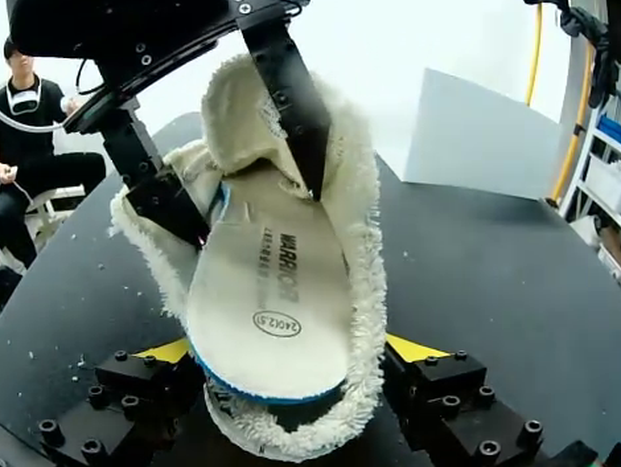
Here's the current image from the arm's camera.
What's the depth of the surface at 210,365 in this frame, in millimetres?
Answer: 76 mm
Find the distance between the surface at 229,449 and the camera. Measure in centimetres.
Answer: 8.8 cm
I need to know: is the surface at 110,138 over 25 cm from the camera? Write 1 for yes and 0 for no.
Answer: 0
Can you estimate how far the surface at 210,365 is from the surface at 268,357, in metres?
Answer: 0.019 m
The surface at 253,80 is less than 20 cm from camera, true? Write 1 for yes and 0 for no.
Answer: 1
